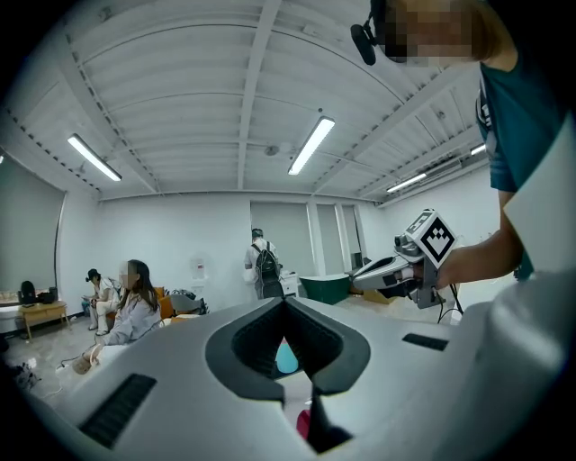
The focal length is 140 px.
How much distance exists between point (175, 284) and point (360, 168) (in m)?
5.061

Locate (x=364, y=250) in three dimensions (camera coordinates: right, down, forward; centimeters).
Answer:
(273.1, 73.6, 430.4)

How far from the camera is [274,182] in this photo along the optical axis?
11.013 ft

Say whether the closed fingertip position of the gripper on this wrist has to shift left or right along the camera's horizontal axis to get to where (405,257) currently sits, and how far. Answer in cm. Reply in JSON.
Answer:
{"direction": "right", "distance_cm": 20.1}

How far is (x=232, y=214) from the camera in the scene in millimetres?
3095

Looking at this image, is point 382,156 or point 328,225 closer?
point 382,156

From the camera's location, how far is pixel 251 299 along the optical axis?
2425mm

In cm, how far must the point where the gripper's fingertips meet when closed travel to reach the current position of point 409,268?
21.4

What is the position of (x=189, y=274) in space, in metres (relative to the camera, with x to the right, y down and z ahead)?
(-2.076, 0.959, 2.483)

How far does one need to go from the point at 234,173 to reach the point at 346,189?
341.8cm

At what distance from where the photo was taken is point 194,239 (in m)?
2.672

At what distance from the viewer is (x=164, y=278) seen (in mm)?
2258

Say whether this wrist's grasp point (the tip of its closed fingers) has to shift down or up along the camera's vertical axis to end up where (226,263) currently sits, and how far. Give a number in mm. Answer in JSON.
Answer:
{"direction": "down", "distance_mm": 694}

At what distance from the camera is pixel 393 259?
0.714ft

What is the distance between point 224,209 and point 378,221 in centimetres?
544.9

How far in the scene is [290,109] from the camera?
141.2cm

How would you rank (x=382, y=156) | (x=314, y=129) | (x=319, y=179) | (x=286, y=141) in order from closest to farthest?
(x=314, y=129) → (x=286, y=141) → (x=382, y=156) → (x=319, y=179)

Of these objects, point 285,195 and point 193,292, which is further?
point 285,195

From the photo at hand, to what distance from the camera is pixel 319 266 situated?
358.0cm

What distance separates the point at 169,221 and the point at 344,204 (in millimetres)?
5215

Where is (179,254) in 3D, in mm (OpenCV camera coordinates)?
(-2319, 540, 2491)

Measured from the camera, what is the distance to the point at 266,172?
285.6cm

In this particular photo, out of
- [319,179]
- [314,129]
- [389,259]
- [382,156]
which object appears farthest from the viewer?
[319,179]

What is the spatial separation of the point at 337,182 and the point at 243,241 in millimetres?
2999

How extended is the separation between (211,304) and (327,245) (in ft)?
11.148

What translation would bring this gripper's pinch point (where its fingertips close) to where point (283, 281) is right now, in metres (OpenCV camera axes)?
(-0.072, 0.994, 2.530)

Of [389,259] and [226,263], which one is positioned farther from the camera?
[226,263]
